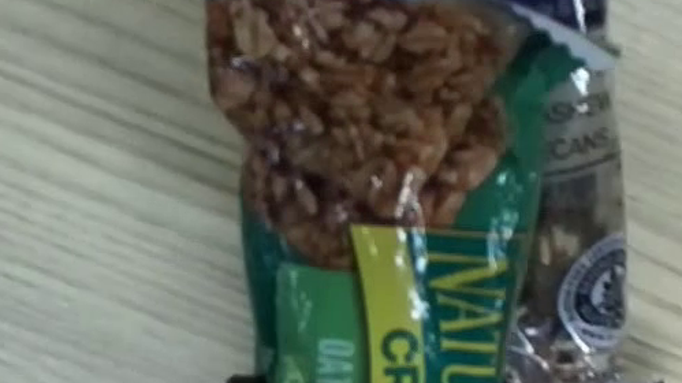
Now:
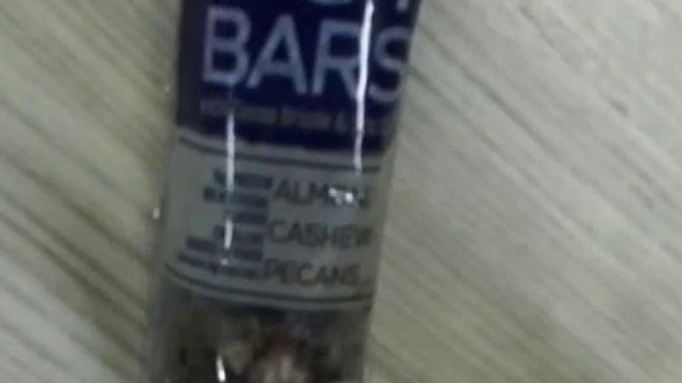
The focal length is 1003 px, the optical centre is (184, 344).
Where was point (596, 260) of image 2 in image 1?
out of view
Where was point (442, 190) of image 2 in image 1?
[657, 40]
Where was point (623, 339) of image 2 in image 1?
out of view
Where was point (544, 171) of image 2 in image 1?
out of view
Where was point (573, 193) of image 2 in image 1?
out of view
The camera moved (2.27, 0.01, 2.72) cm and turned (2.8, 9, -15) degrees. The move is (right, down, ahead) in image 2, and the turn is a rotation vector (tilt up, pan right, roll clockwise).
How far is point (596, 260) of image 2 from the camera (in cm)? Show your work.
Match in image 1: out of view, so can't triangulate
Depth ≈ 16.9 cm
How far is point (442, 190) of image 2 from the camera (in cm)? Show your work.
Match in image 1: (657, 40)
Lens distortion: small
Without the rotation = (657, 40) rotated by (-2.8, -9, 15) degrees = (525, 212)
Parallax in x = 525 - 442 = 83 px
Pixels from centre = 525 - 184 = 341 px
Depth = (focal length · move right - pixels from centre · move ahead) / parallax = (1003 · 2.27 - 341 · 2.72) / 83 = (2276.81 - 927.52) / 83 = 1349.29 / 83 = 16.3 cm
